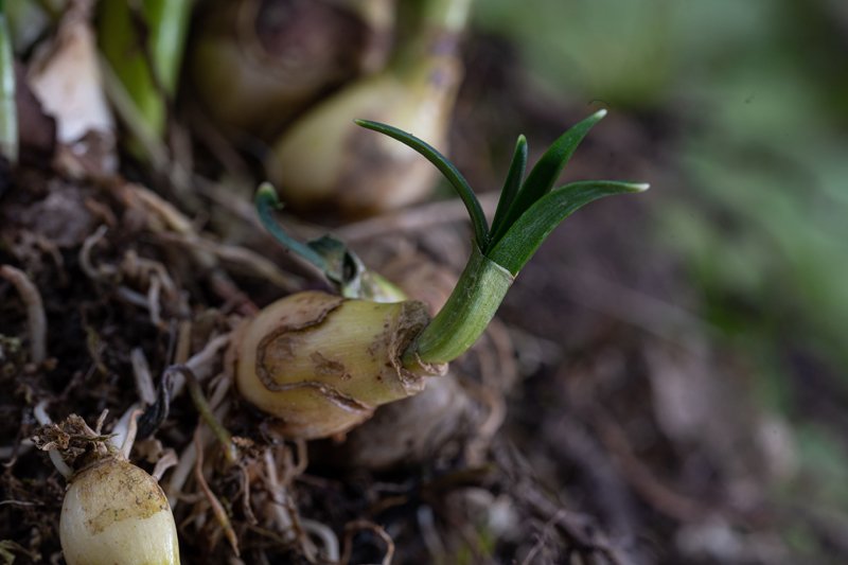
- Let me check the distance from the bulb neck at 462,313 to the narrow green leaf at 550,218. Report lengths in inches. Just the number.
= 0.7
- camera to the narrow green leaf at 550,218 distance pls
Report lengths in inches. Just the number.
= 6.2
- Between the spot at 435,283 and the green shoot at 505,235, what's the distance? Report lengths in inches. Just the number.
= 2.8
